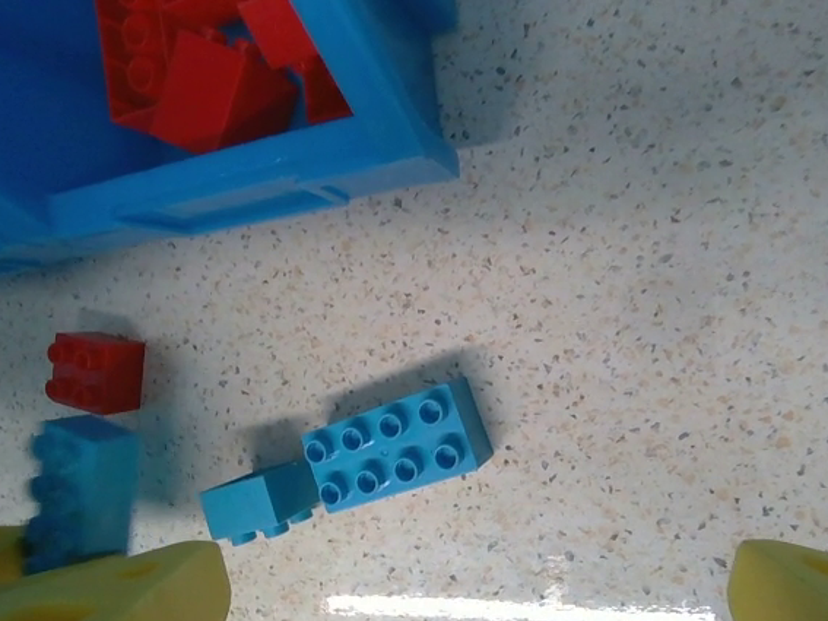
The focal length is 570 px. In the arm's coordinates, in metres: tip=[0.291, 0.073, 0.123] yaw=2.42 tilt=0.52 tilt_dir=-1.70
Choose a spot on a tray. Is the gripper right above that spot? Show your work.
Tray: pixel (262, 176)
Where the gripper would land: (573, 442)
Offset right in the picture: about -0.084 m
Offset up in the picture: about 0.087 m
Picture right, in the arm's axes = (cos(yaw), sin(yaw)) = (cos(2.42), sin(2.42)) = (-0.751, 0.661)
Picture up, in the arm's axes = (-sin(yaw), cos(yaw)) = (-0.661, -0.751)
Move = offset right * picture right + offset up * picture up = -0.084 * (-0.751, 0.661) + 0.087 * (-0.661, -0.751) = (0.006, -0.121) m
Goal = tip + move = (0.291, 0.073) + (0.006, -0.121) = (0.297, -0.048) m
Distance to move = sqrt(0.006^2 + (-0.121)^2) = 0.121 m
Lined up (within 0.02 m)? 0.121 >= 0.02, so no
